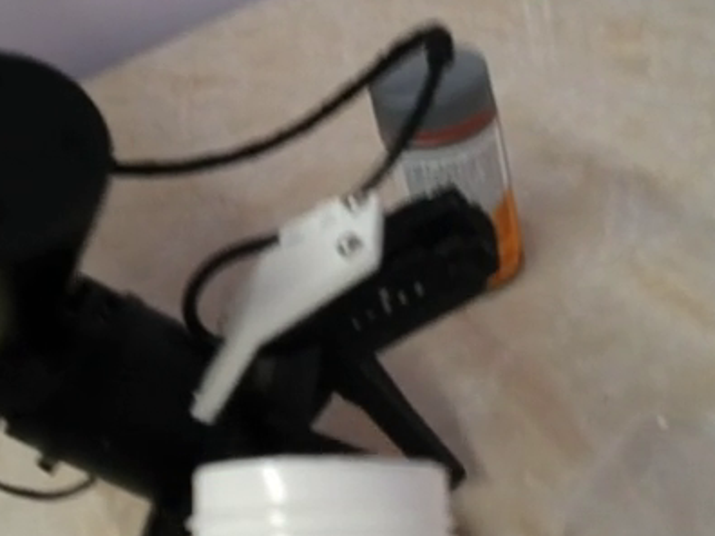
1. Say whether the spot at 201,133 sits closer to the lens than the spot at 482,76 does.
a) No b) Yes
a
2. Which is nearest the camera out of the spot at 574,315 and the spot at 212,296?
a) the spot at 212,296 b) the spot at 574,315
b
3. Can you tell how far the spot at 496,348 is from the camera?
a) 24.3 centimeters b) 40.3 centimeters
b
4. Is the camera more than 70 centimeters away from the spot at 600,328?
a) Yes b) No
b
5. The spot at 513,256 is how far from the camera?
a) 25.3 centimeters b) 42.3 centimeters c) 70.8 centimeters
b
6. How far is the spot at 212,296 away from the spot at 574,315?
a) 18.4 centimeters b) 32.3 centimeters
a
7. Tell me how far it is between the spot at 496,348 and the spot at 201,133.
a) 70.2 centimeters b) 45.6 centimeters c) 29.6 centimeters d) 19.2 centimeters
c
